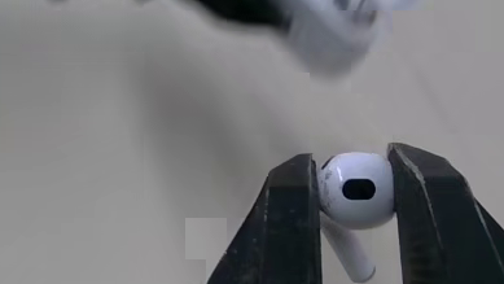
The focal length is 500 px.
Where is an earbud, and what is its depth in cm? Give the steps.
Location: (356, 179)
Opposite edges: (356, 153), (356, 228)
Size in pixels = 228 - 153 = 75 px
Actual size: about 1.4 cm
Depth = focal length * actual size / size in pixels = 500 * 1.4 / 75 = 9.3 cm
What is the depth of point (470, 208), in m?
0.072
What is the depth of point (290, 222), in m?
0.072
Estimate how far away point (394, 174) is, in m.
0.095
